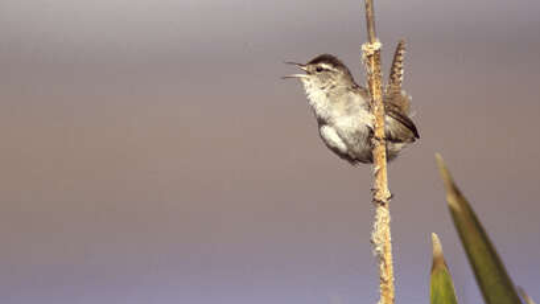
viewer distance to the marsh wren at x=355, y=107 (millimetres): 579
